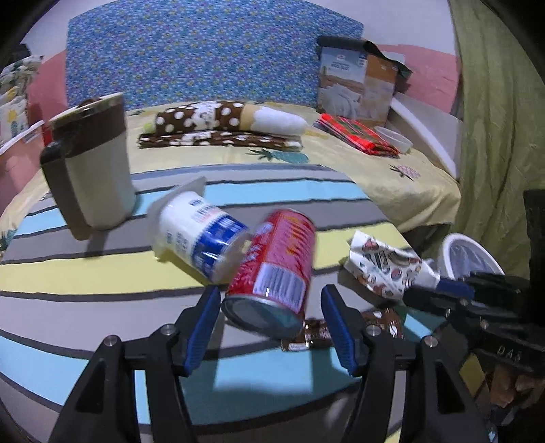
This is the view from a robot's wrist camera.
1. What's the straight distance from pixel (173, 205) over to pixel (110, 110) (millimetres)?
114 millimetres
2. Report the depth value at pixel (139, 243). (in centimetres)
17.7 centimetres
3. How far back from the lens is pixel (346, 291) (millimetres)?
170 millimetres
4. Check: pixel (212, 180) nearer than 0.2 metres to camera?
No
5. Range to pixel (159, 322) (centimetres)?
12.8 centimetres
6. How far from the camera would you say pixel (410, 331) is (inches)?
5.6 inches
